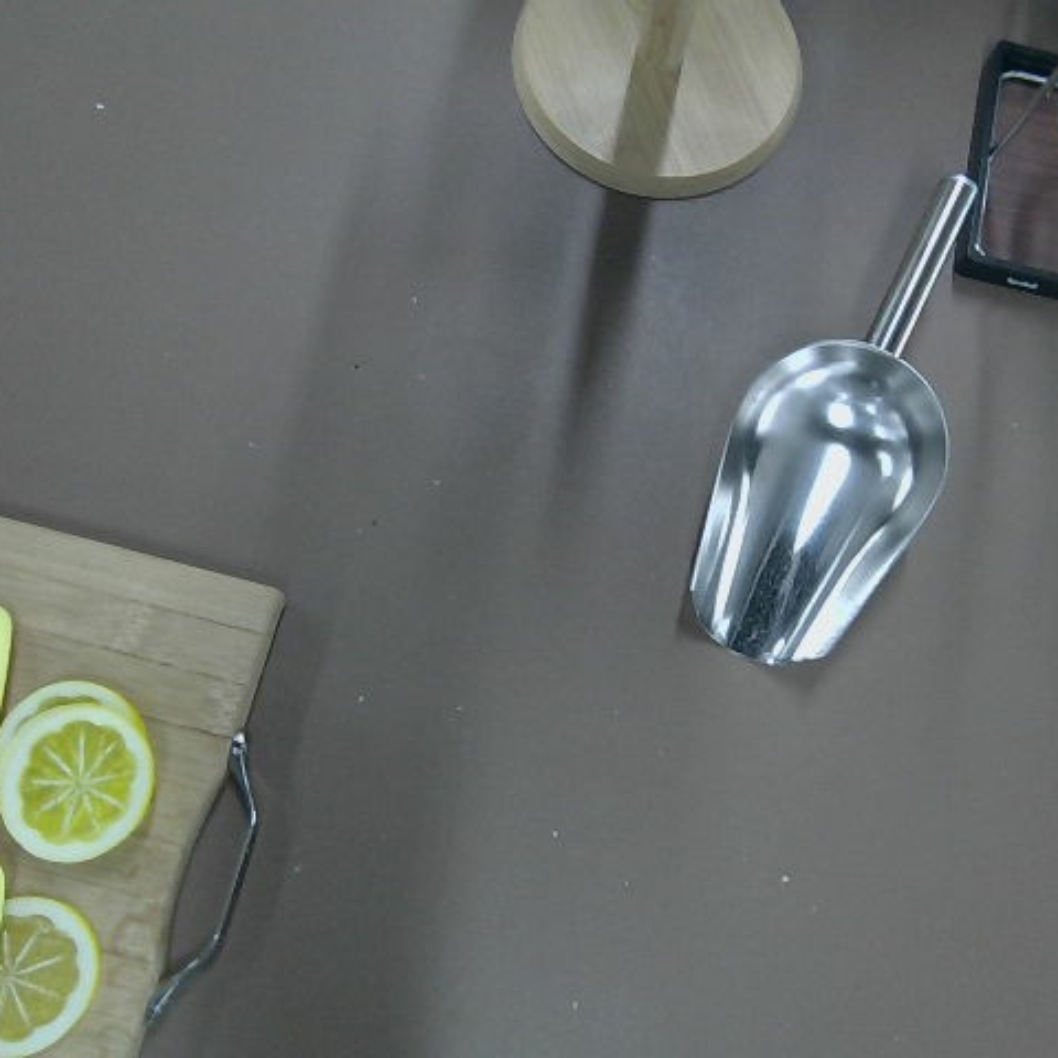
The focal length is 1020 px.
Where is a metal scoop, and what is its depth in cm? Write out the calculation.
Pixel: (832, 468)
Opposite edges: (739, 650), (973, 181)
Size in the image = √((973 - 739)² + (650 - 181)²) = 524 px
True size ≈ 24.7 cm
Depth = focal length · true size / size in the image = 1020 · 24.7 / 524 = 48.1 cm
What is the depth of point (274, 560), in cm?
45.6
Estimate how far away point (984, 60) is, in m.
0.552
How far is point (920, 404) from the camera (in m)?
0.456
